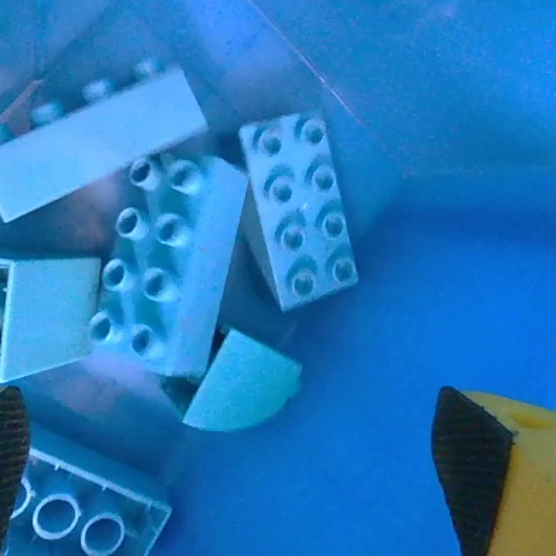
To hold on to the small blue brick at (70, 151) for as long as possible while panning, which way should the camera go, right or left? Left.
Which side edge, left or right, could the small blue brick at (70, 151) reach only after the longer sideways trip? Right.
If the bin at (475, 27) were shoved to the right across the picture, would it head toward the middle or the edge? The edge.
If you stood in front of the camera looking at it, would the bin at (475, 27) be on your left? Yes.
